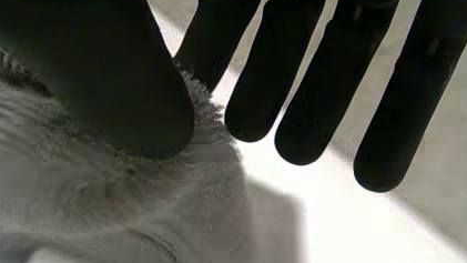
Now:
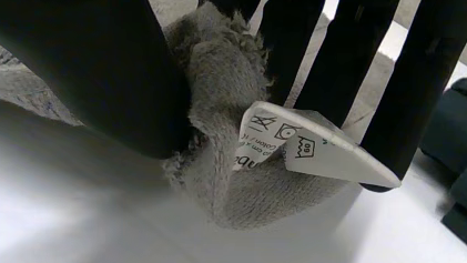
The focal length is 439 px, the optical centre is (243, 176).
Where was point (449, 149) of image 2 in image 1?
out of view
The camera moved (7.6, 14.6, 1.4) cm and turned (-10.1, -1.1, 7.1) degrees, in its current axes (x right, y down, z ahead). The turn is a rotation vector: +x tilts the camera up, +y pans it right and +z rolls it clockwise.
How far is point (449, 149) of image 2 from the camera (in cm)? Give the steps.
Same point in image 1: out of view, so can't triangulate
Depth ~ 23.6 cm
